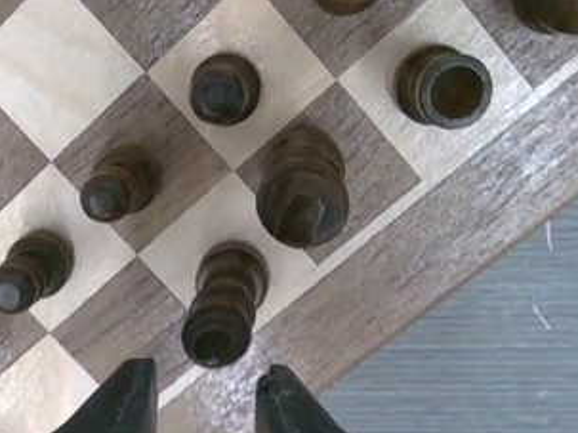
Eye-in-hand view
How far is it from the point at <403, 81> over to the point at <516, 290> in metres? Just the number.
0.074
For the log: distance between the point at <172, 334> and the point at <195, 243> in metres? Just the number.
0.024
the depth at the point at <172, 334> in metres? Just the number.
0.199
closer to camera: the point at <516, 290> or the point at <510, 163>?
point at <510, 163>
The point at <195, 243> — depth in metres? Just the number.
0.194
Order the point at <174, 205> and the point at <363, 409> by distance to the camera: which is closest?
point at <174, 205>
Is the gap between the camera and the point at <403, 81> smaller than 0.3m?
Yes
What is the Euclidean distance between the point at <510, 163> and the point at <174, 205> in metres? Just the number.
0.076
